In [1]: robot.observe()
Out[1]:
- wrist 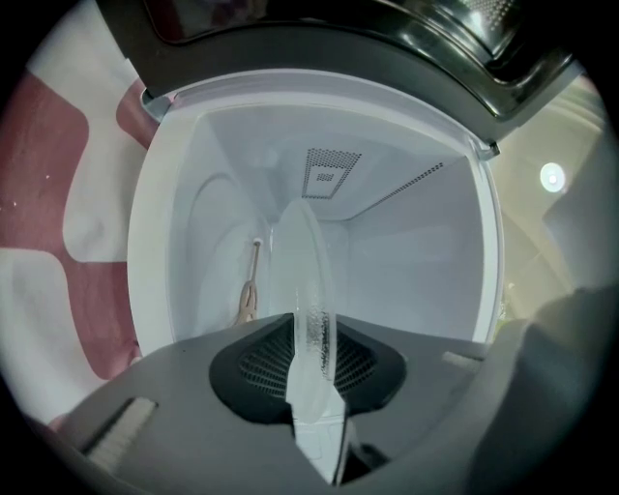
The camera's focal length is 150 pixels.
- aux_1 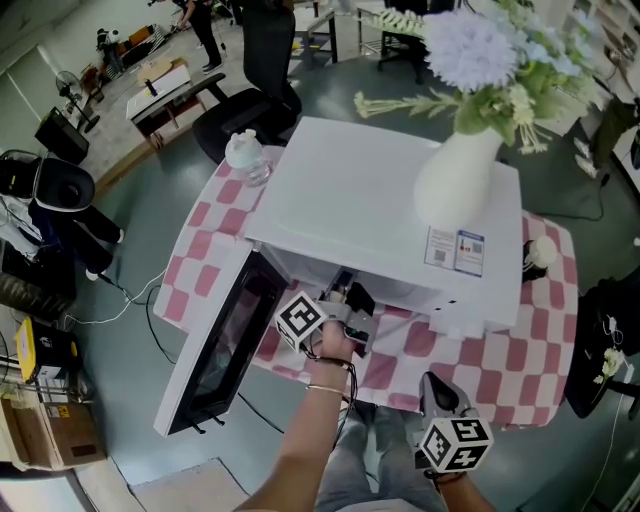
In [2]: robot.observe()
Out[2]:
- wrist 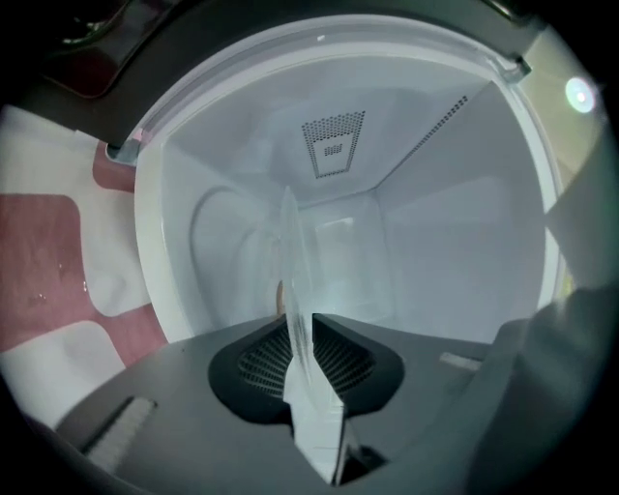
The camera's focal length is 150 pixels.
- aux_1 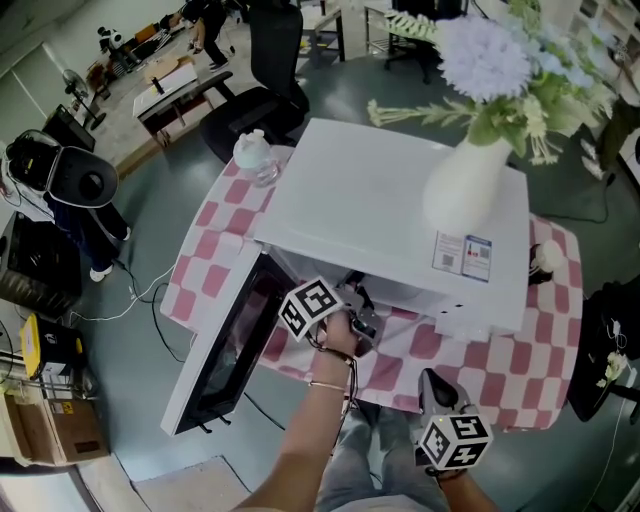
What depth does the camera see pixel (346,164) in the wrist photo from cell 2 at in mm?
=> 193
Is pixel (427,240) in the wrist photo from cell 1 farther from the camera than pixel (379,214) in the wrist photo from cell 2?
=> No
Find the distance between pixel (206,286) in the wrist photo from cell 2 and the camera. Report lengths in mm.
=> 68
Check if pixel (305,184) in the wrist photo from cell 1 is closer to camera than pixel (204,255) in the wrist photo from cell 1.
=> No
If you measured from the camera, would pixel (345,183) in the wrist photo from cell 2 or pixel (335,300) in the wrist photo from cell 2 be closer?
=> pixel (345,183) in the wrist photo from cell 2
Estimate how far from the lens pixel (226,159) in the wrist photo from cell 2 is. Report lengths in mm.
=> 82
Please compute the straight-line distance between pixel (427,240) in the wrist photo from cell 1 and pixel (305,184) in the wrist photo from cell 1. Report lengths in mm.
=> 168
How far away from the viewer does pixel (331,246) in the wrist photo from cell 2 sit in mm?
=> 296
